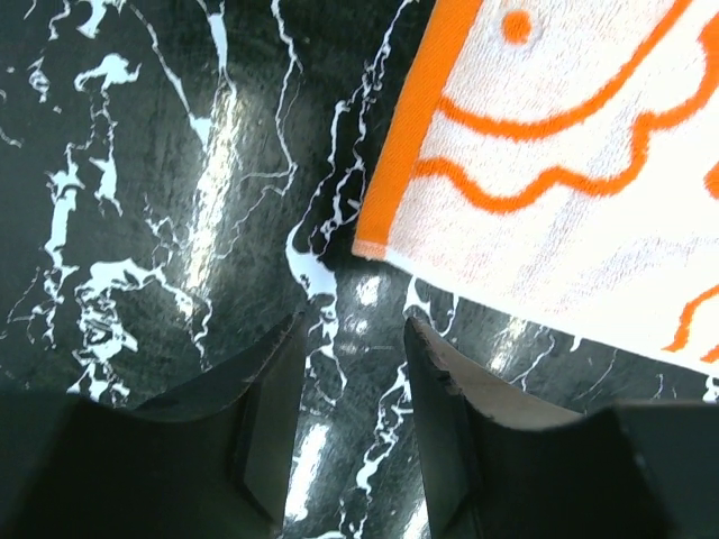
**Question:** How much further from the camera does the spot at 537,385 appear to be than the spot at 224,210? Tell me briefly.
**Answer:** I'd say 41mm.

**Question:** How much further from the camera does the spot at 695,318 appear to be than the spot at 245,491? Tell me briefly.
**Answer:** I'd say 124mm.

**Question:** Does the gap between the lens and the spot at 592,153 exceed 200mm?
**Answer:** Nope

**Question:** How far does the spot at 529,221 lie from the point of view of this shot? Tell me briefly.
**Answer:** Roughly 181mm from the viewpoint.

